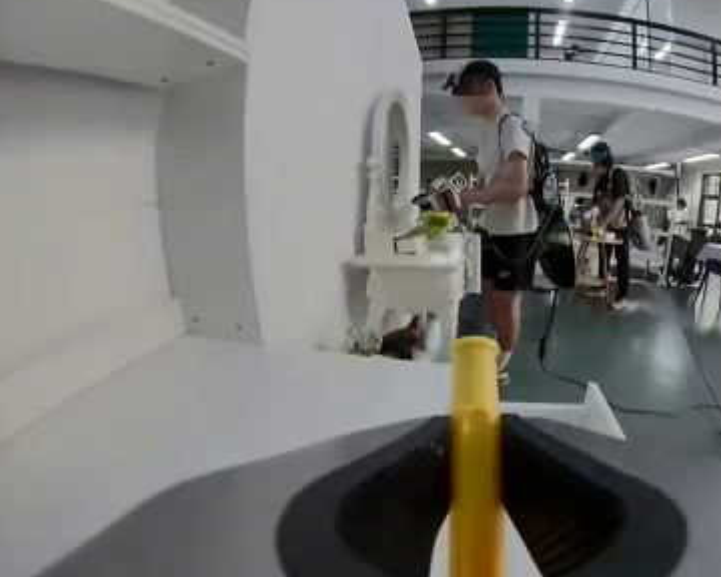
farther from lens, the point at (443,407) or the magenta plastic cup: Not in the image.
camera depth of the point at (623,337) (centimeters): 179.2
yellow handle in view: YES.
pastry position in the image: Not found.
